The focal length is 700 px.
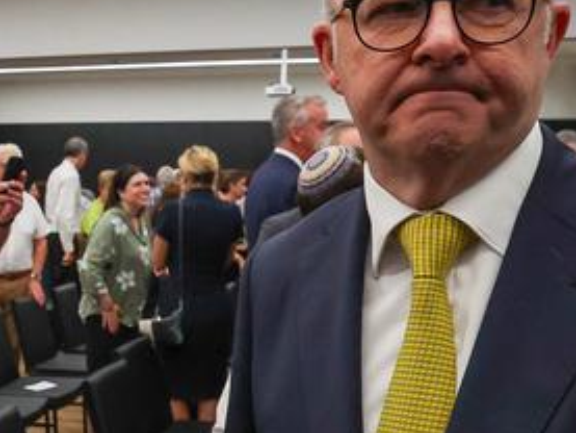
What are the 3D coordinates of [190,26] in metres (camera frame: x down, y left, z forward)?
(-1.78, 0.91, 6.46)

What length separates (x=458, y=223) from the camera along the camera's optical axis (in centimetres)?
77

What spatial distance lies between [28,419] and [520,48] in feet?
9.64

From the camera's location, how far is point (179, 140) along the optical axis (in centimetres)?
1178

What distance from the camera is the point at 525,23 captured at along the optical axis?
0.74m

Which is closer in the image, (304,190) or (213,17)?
(304,190)

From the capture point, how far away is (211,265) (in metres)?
3.66

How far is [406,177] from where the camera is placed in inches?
31.6

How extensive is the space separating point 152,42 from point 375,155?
19.8ft

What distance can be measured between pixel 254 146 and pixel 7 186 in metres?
9.48

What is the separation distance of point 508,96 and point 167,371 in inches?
123

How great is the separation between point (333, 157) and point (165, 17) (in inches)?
190

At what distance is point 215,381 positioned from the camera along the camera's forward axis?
11.8ft

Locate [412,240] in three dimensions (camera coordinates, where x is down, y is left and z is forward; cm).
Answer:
(2, -13, 79)

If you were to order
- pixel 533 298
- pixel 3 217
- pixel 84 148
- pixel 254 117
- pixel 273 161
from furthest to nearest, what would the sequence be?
pixel 254 117 → pixel 84 148 → pixel 273 161 → pixel 3 217 → pixel 533 298

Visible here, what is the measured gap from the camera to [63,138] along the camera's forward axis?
1210cm

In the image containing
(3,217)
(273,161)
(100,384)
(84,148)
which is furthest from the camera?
(84,148)

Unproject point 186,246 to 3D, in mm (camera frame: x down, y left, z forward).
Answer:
(154, 523, 3571)

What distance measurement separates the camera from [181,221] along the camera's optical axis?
358 centimetres

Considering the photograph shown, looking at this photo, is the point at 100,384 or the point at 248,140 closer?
the point at 100,384

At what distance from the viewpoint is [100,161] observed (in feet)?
39.2

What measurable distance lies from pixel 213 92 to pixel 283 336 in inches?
437
